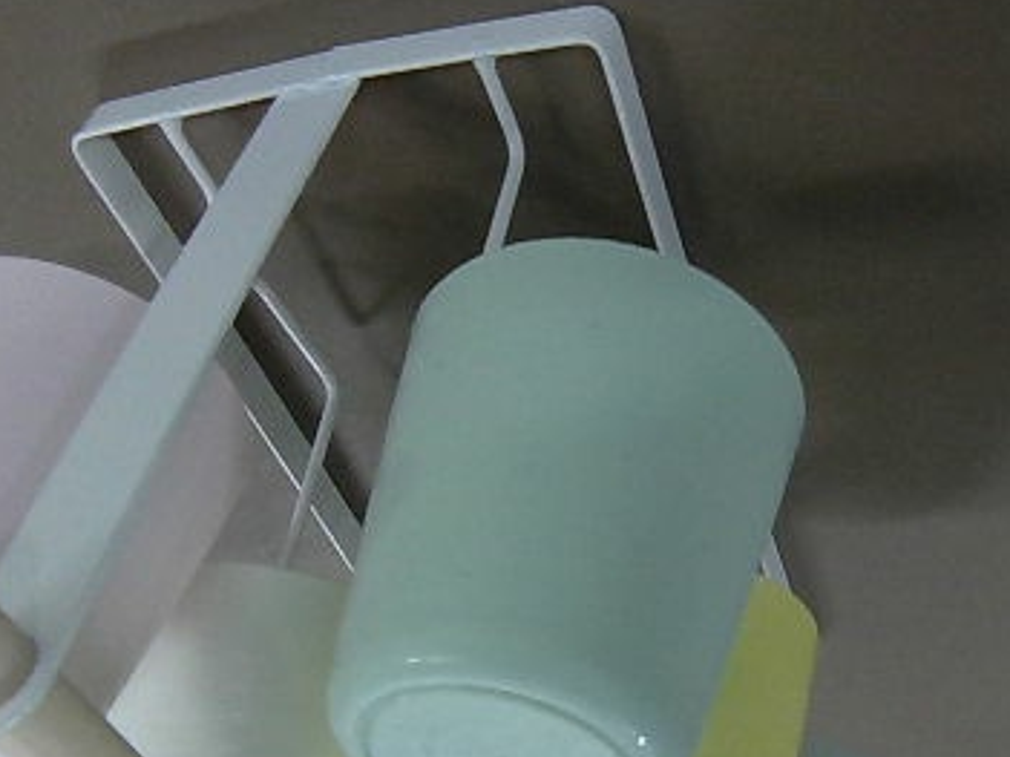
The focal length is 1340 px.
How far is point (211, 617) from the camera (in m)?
0.289
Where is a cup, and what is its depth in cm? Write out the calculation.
Pixel: (597, 418)
Edges: (377, 486), (744, 594)
Size in the image = sqrt((744 - 377)**2 + (594 - 486)**2) = 383 px
Physical size ~ 6.2 cm
Distance from the camera = focal length * physical size / size in the image = 1340 * 6.2 / 383 = 21.7 cm
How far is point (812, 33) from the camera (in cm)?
28.0
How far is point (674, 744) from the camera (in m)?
0.198
